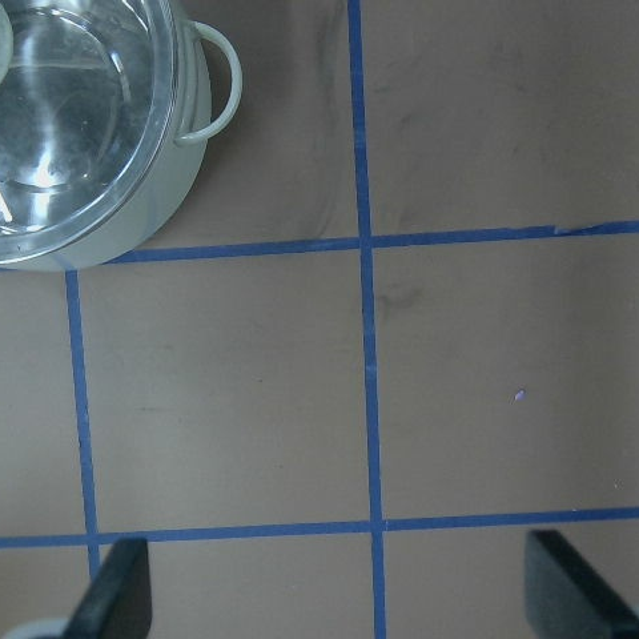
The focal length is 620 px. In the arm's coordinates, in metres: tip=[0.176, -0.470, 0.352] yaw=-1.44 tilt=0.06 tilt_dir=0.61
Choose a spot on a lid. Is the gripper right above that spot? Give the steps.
Lid: at (31, 133)
Going straight down, the gripper lands at: (315, 374)
Gap right in the picture ~ -0.194 m
Gap up in the picture ~ 0.180 m
Picture right, in the arm's axes = (cos(yaw), sin(yaw)) = (cos(-1.44), sin(-1.44)) = (0.130, -0.991)
Picture up, in the arm's axes = (-sin(yaw), cos(yaw)) = (0.991, 0.130)
Move = gap right * picture right + gap up * picture up = -0.194 * (0.130, -0.991) + 0.180 * (0.991, 0.130) = (0.153, 0.216) m
New position = tip + move = (0.176, -0.470) + (0.153, 0.216) = (0.329, -0.254) m
Distance to move = sqrt(0.153**2 + 0.216**2) = 0.265 m
Lined up (within 0.02 m)? 0.265 >= 0.02, so no
